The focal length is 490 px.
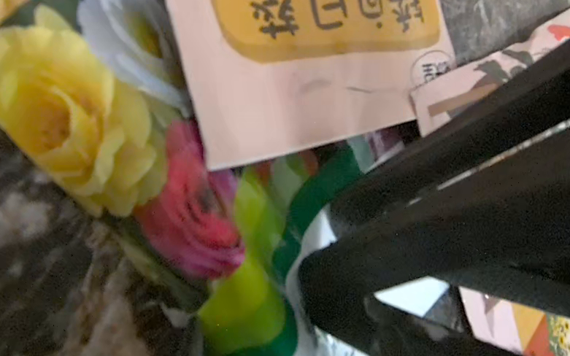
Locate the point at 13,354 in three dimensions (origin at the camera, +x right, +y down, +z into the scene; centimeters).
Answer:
(-4.6, 2.7, 9.0)

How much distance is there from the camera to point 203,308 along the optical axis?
0.11m

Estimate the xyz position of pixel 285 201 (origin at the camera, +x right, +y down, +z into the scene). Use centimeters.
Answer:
(0.0, 0.4, 11.7)

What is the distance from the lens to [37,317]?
0.09 metres

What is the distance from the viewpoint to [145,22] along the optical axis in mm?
101

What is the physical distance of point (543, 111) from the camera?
0.10 meters

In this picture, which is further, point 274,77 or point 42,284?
point 274,77

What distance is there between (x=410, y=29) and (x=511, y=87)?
49 millimetres

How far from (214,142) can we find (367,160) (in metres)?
0.05

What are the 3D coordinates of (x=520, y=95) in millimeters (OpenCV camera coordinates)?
(49, -17, 101)

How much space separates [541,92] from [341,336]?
6.3 centimetres

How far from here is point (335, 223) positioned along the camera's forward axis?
0.413ft

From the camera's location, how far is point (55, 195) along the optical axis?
0.09 meters

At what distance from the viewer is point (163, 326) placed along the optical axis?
106mm

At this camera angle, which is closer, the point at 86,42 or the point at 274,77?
the point at 86,42

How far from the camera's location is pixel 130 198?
9.9cm

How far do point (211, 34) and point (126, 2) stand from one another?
0.02 m

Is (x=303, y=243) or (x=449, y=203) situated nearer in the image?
(x=449, y=203)

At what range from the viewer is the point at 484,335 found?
0.17m

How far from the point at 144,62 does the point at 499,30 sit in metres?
0.15
